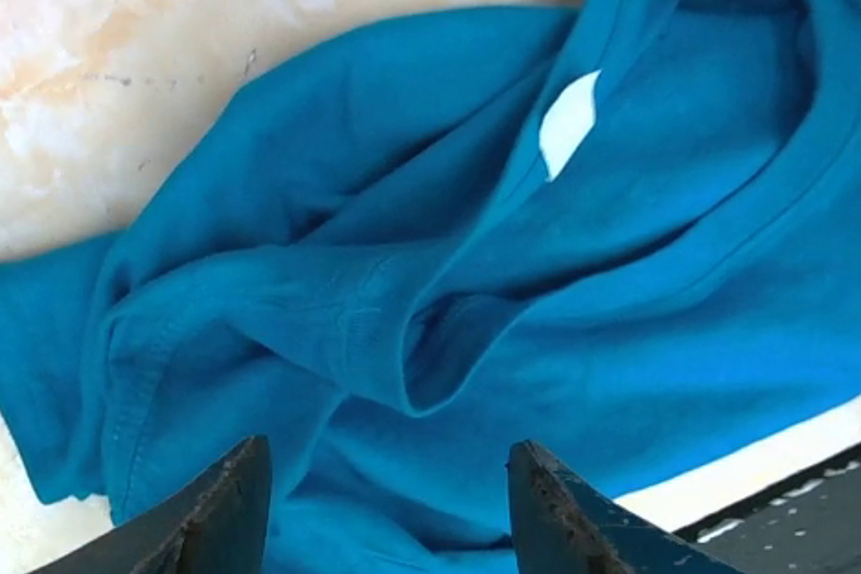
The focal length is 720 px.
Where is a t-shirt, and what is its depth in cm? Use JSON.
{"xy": [370, 282], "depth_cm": 18.1}
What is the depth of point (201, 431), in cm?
20.5
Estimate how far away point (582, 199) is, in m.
0.226
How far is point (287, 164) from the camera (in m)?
0.205
